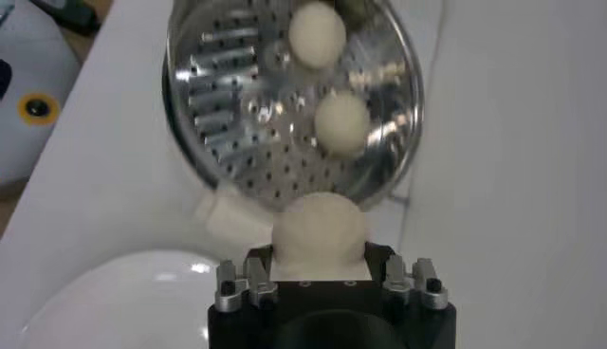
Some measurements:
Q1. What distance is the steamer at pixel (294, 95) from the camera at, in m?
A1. 0.389 m

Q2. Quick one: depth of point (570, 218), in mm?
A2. 406 mm

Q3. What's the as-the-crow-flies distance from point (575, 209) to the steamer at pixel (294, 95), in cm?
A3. 39.5 cm

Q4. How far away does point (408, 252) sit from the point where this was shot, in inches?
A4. 24.1 in

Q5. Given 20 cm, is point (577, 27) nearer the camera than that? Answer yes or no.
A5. No

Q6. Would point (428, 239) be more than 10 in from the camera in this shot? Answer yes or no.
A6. Yes

